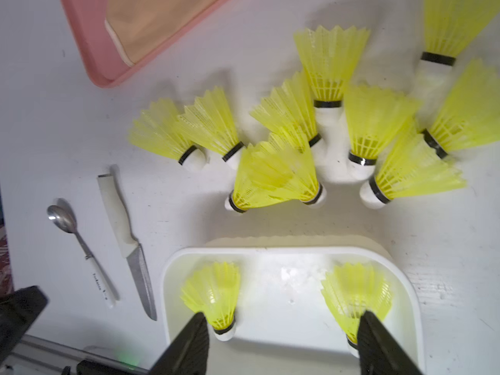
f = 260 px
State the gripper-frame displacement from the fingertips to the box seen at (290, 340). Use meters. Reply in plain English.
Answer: In gripper coordinates, the offset from the fingertips to the box seen at (290, 340) is 0.013 meters right, 0.194 meters down and 0.122 meters forward.
